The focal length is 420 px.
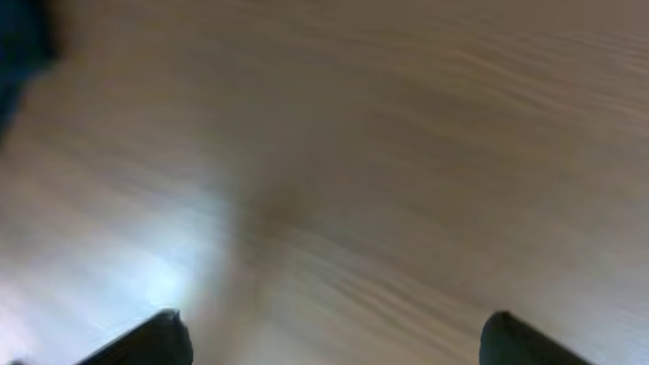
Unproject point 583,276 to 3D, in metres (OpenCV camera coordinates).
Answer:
(0.149, 0.054, 0.237)

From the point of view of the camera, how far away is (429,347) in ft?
0.94

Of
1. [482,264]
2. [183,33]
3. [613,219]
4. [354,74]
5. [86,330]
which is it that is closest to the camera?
[613,219]

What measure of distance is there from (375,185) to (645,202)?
15.4cm

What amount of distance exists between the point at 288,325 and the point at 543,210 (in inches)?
8.30

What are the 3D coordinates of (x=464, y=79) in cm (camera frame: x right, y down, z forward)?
(8.5, -6.2, 25.1)

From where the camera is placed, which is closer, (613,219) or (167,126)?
(613,219)

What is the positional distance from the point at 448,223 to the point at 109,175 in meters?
0.33

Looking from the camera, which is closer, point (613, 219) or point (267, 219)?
point (613, 219)

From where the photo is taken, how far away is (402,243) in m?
0.29

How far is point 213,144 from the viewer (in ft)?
1.15

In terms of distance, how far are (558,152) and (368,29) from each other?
139 millimetres

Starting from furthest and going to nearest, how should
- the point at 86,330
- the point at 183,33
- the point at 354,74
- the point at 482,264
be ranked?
the point at 86,330
the point at 183,33
the point at 354,74
the point at 482,264

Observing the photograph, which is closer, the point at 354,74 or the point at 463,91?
the point at 463,91

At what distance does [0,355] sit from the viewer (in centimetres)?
58.4

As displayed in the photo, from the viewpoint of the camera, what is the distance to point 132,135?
0.40 m

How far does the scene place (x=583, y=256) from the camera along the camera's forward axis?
0.772ft

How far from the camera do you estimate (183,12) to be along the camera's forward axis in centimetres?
34.5

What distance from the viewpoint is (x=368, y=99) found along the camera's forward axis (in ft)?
0.92

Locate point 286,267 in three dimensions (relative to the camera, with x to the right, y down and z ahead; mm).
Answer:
(-29, 67, 334)

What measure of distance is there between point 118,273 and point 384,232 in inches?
11.70

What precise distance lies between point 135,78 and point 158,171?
0.285 feet

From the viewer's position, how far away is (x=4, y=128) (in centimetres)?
49.5
